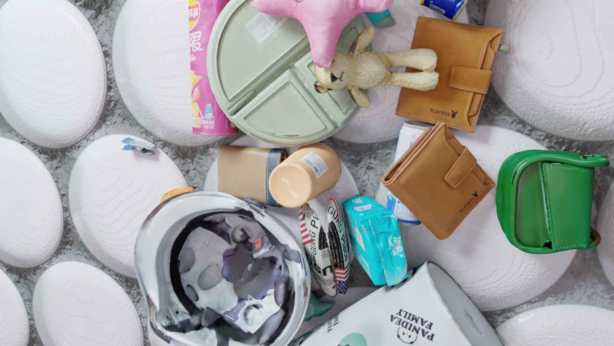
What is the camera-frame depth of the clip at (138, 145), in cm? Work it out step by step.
Opposite edges: (121, 141), (154, 148)
True span parallel to the image plane ≈ 5.7 cm
Span in the image = √((154 − 121)² + (148 − 141)²) = 34 px
Focal length ≈ 440 px
Depth = focal length × true span / span in the image = 440 × 5.7 / 34 = 73.8 cm
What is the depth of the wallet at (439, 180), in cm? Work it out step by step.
Opposite edges: (408, 148), (471, 210)
True span parallel to the image plane ≈ 11.4 cm
Span in the image = √((471 − 408)² + (210 − 148)²) = 88 px
Depth = focal length × true span / span in the image = 440 × 11.4 / 88 = 57.0 cm
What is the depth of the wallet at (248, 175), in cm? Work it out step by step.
Opposite edges: (217, 156), (287, 156)
True span parallel to the image plane ≈ 10.8 cm
Span in the image = 287 − 217 = 70 px
Depth = focal length × true span / span in the image = 440 × 10.8 / 70 = 67.9 cm
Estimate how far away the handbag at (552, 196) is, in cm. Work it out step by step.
Opposite edges: (501, 166), (608, 166)
True span parallel to the image plane ≈ 13.4 cm
Span in the image = 608 − 501 = 107 px
Depth = focal length × true span / span in the image = 440 × 13.4 / 107 = 55.1 cm
